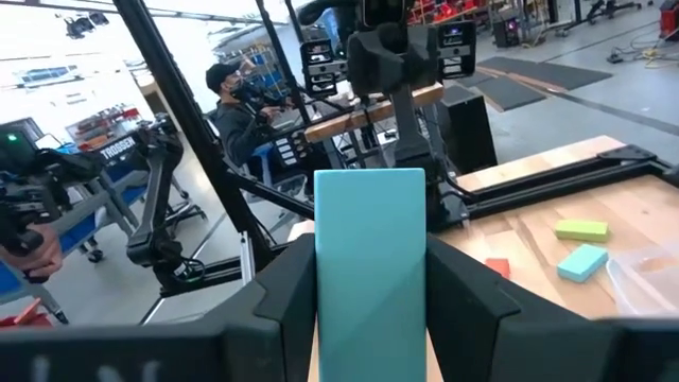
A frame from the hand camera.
| estimated depth of the cyan block at [582, 263] | 45 cm |
| estimated depth of the yellow-green block at [580, 229] | 50 cm |
| estimated depth of point [540, 92] | 351 cm |
| estimated depth of point [666, 71] | 295 cm |
| estimated depth of point [500, 160] | 263 cm |
